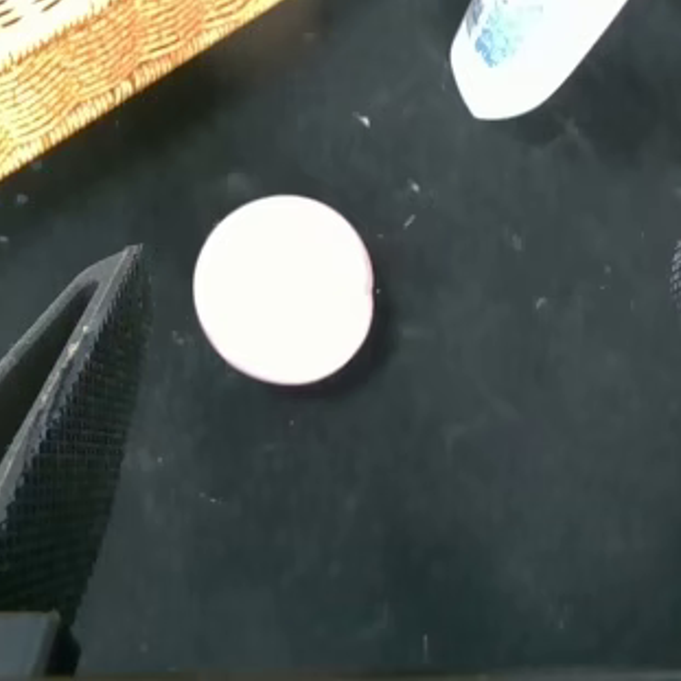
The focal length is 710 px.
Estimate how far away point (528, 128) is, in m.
0.32
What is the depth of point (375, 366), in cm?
28.2
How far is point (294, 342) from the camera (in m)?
0.25
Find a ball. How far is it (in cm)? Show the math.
Pixel: (285, 287)
Edge pixels: (284, 195), (284, 384)
Apparent size = 384 - 195 = 189 px
Real size ≈ 6.7 cm
Depth = focal length * real size / apparent size = 710 * 6.7 / 189 = 25.2 cm
